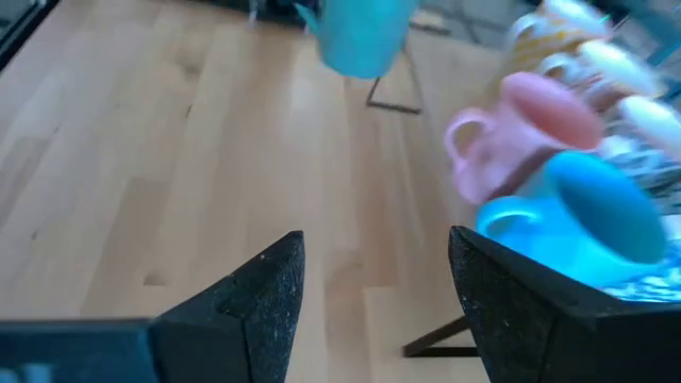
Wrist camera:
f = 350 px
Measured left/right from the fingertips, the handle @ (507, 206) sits 0.095 m to the right.
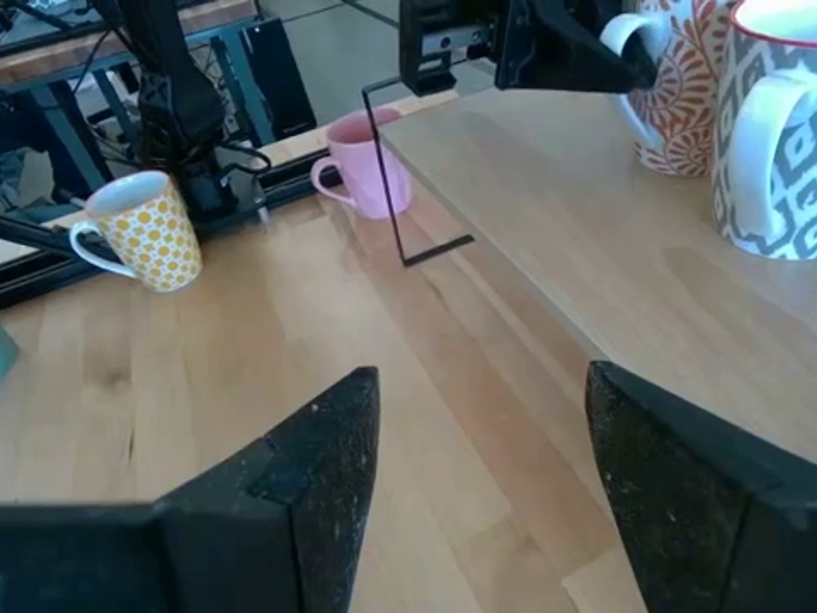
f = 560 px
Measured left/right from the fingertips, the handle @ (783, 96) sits 0.134 m to the right.
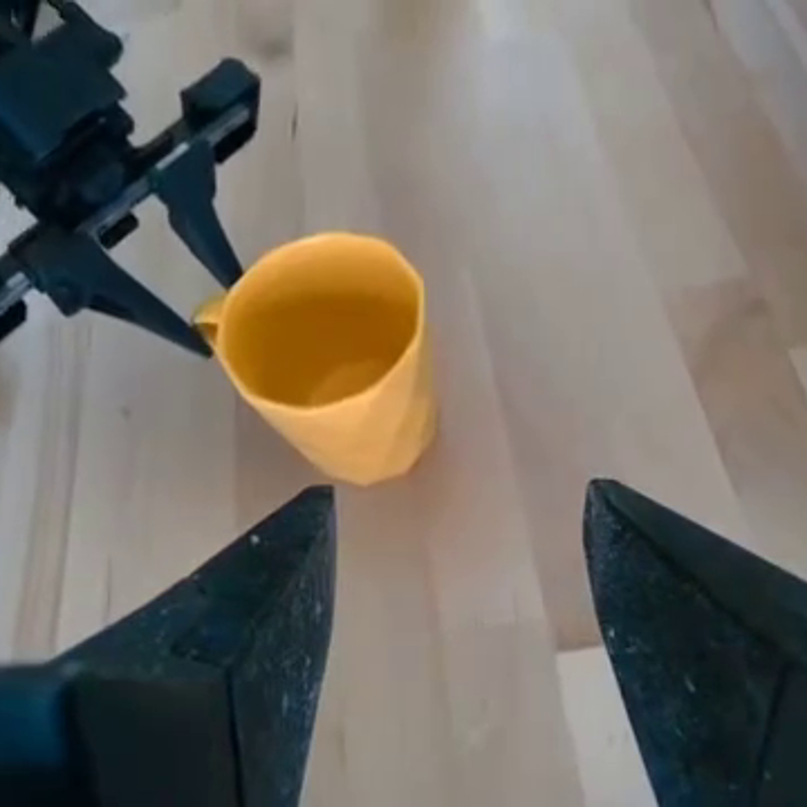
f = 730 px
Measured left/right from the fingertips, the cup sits 0.045 m to the left.
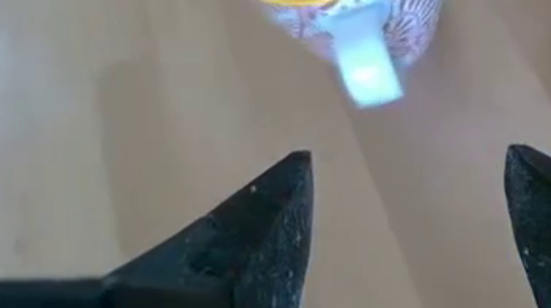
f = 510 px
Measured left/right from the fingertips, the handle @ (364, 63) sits 0.007 m to the left.
